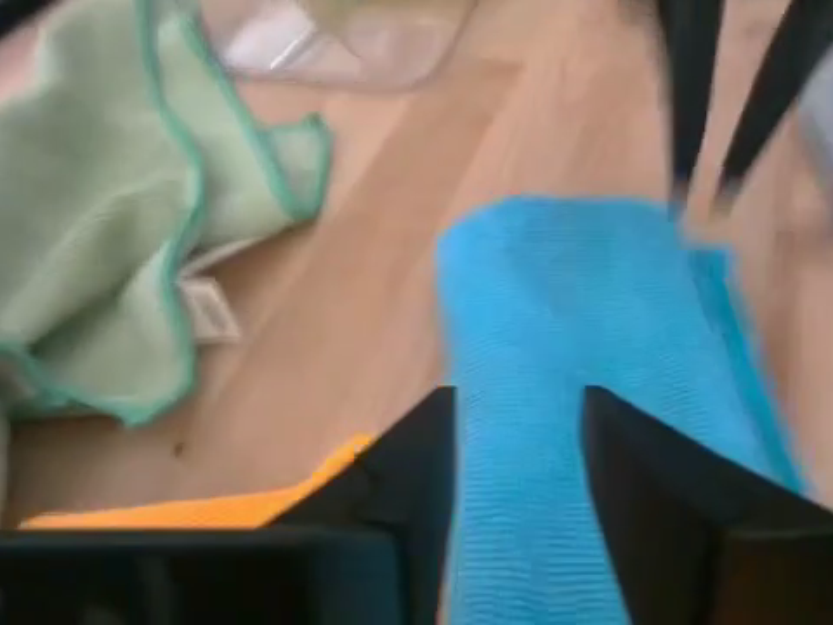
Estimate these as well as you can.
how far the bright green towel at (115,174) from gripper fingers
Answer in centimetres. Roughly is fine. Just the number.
23
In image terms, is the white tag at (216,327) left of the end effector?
yes
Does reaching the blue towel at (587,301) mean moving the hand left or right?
right
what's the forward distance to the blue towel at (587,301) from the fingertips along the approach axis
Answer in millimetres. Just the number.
88
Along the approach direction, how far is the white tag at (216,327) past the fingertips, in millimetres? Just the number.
99
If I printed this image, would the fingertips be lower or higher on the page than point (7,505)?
higher
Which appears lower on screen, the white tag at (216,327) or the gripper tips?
the gripper tips
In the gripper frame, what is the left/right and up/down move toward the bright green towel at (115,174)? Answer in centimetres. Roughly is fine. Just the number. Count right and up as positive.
-17, 3
